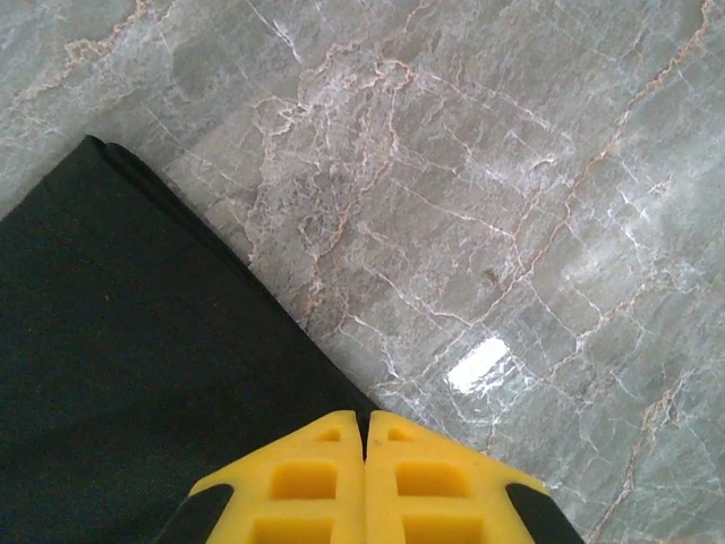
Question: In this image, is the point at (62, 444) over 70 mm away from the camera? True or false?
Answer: true

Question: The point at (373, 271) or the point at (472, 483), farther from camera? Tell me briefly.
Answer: The point at (373, 271), I'd say.

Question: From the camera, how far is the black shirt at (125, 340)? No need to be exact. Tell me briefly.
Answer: Roughly 121 mm.

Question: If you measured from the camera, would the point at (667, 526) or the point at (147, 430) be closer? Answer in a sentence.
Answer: The point at (147, 430) is closer to the camera.

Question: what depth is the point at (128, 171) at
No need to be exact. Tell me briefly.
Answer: Approximately 114 mm.

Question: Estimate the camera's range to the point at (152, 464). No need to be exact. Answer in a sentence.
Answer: The depth is 125 mm.

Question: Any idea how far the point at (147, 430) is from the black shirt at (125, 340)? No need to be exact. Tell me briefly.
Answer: Approximately 26 mm.

